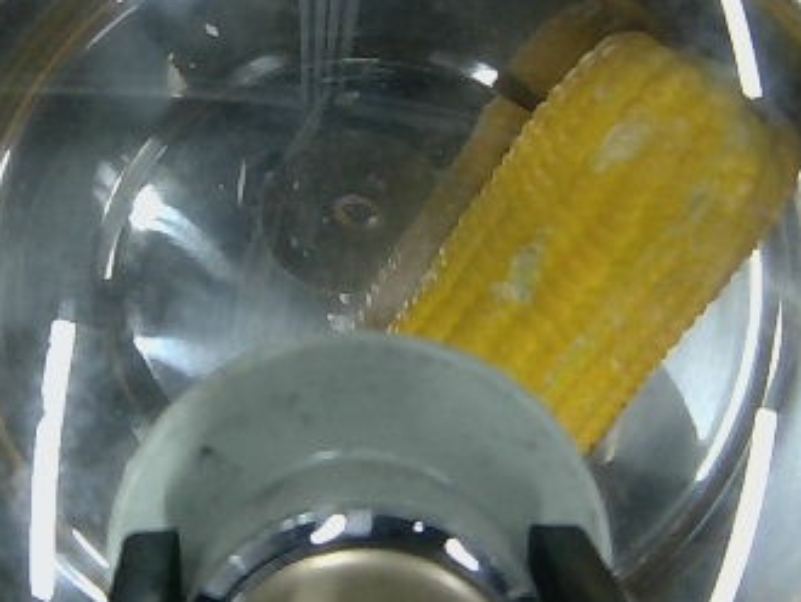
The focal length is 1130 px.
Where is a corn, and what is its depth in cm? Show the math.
Position in the image: (644, 178)
Endpoints: (500, 163), (704, 307)
Size in the image = √((704 - 500)² + (307 - 163)²) = 250 px
Actual size ≈ 5.0 cm
Depth = focal length · actual size / size in the image = 1130 · 5.0 / 250 = 22.6 cm
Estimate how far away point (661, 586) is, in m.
0.26
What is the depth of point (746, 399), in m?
0.26
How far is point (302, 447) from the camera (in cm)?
15.0
